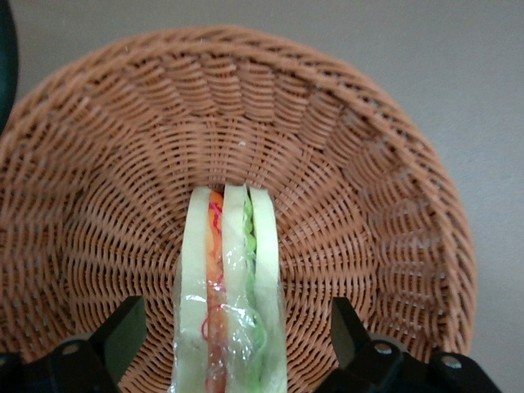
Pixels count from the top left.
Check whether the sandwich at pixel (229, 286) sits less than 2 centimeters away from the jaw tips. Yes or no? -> Yes
